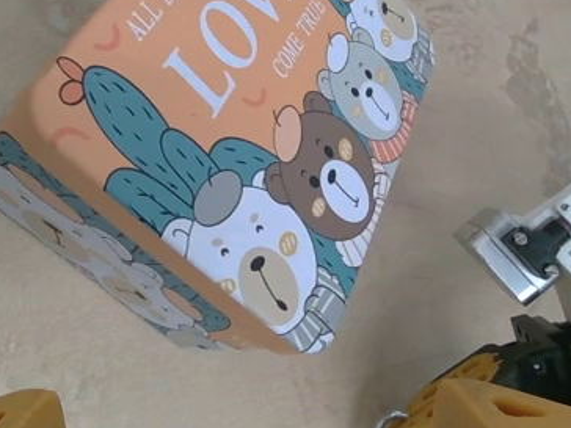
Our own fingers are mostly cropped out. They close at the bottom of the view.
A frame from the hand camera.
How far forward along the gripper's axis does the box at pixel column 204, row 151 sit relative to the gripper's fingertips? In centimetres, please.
11.1 cm

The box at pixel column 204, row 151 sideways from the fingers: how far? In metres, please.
left: 0.012 m

